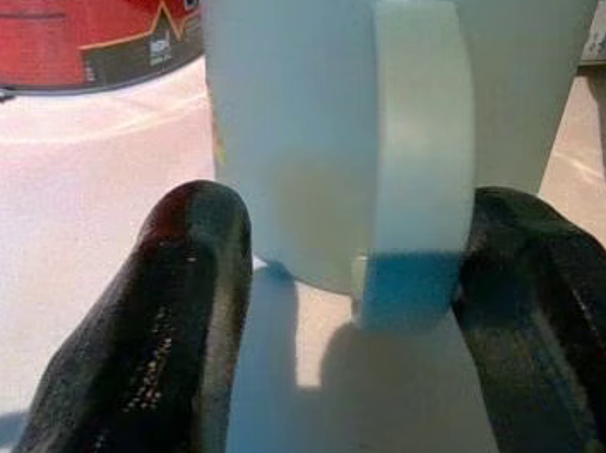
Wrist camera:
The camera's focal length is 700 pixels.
is point (492, 235) closer than 20 cm to the camera
Return JSON.
Answer: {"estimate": true}
How far into the scene is the handle, counting from the camera? Give it in centimetres. Return JSON.
Answer: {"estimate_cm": 7.7}
Estimate the camera's range to point (23, 214). Give it in centimetres. Return JSON.
Answer: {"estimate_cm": 16.1}
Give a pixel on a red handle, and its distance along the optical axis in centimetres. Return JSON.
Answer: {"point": null, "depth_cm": null}
